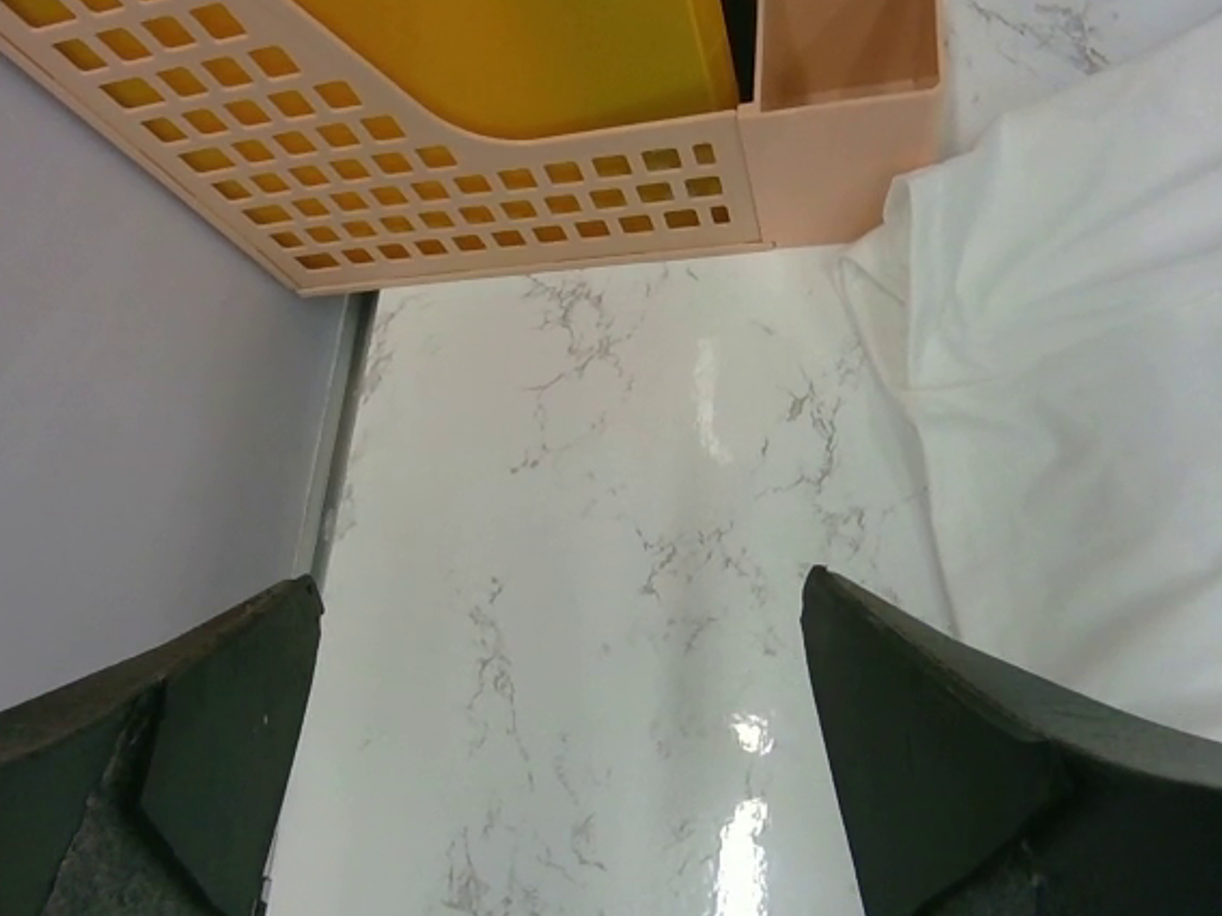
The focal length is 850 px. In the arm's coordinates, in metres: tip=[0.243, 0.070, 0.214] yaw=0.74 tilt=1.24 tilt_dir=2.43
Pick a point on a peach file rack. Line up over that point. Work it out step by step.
Peach file rack: at (220, 87)
Spot straight below the gripper: (734, 700)
Error right in the picture ≈ -0.151 m
Error up in the picture ≈ 0.214 m
Picture right, in the arm's axes = (cos(yaw), sin(yaw)) = (cos(0.74), sin(0.74)) = (0.738, 0.674)
Picture up, in the arm's axes = (-sin(yaw), cos(yaw)) = (-0.674, 0.738)
Move = error right · picture right + error up · picture up = -0.151 · (0.738, 0.674) + 0.214 · (-0.674, 0.738) = (-0.256, 0.056) m
Target = tip + move = (0.243, 0.070) + (-0.256, 0.056) = (-0.013, 0.126) m
Length of the move = √((-0.256)² + 0.056²) = 0.262 m
Lined up before moving (within 0.02 m)? 0.262 ≥ 0.02, so no
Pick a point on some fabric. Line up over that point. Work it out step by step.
Fabric: at (1044, 292)
Spot straight below the gripper: (734, 700)
Error right in the picture ≈ 0.137 m
Error up in the picture ≈ 0.154 m
Picture right, in the arm's axes = (cos(yaw), sin(yaw)) = (cos(0.74), sin(0.74)) = (0.738, 0.674)
Picture up, in the arm's axes = (-sin(yaw), cos(yaw)) = (-0.674, 0.738)
Move = error right · picture right + error up · picture up = 0.137 · (0.738, 0.674) + 0.154 · (-0.674, 0.738) = (-0.003, 0.206) m
Target = tip + move = (0.243, 0.070) + (-0.003, 0.206) = (0.240, 0.276) m
Length of the move = √((-0.003)² + 0.206²) = 0.206 m
Lined up before moving (within 0.02 m)? 0.206 ≥ 0.02, so no
